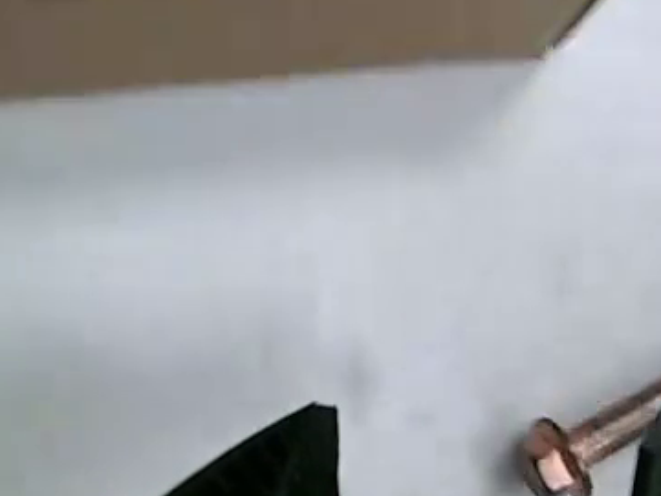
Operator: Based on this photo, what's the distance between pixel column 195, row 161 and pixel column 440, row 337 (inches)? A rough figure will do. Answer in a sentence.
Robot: As the crow flies, pixel column 195, row 161 to pixel column 440, row 337 is 3 inches.
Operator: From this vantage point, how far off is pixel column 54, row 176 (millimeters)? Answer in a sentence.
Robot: Along the camera's viewing axis, pixel column 54, row 176 is 198 millimeters out.
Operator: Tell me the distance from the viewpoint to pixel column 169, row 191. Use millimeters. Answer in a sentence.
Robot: The depth of pixel column 169, row 191 is 198 millimeters.
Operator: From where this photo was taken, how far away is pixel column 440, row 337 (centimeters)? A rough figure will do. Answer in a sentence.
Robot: The depth of pixel column 440, row 337 is 19 centimeters.
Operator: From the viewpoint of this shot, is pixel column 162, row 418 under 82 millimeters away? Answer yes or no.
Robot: no
